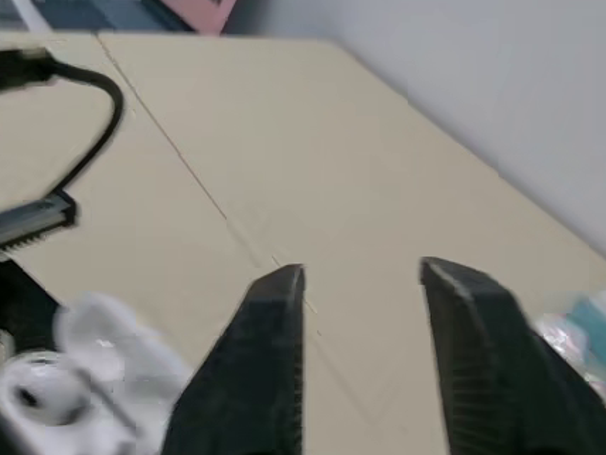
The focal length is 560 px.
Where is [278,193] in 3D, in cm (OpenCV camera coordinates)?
(-2.3, -3.2, 52.0)

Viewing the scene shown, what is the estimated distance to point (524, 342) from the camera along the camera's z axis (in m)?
0.068

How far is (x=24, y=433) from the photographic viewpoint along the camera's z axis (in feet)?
0.518

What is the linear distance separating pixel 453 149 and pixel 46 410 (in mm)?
605

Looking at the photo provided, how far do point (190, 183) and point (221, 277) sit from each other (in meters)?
0.117

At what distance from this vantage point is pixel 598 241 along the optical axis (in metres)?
0.630

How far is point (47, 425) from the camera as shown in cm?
16.1

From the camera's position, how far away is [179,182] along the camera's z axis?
497mm

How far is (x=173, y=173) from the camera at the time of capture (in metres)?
0.504

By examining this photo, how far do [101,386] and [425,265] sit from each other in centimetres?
12.0

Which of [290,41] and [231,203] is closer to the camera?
[231,203]

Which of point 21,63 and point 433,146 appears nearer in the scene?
point 21,63

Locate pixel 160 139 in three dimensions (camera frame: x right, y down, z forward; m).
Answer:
(-0.138, -0.085, 0.540)

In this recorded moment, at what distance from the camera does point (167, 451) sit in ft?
0.201

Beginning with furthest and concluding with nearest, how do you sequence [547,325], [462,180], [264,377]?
1. [462,180]
2. [547,325]
3. [264,377]

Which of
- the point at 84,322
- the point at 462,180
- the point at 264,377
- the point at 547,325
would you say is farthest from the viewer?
the point at 462,180

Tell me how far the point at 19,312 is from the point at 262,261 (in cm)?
25.5

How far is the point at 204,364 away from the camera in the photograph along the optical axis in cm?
7.0

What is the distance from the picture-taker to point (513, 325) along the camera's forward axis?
0.071m

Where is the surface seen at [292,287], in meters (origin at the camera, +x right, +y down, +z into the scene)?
(-0.002, 0.009, 0.087)

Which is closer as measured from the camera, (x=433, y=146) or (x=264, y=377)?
(x=264, y=377)

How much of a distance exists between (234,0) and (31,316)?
0.940 m

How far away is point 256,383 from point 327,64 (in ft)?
2.540
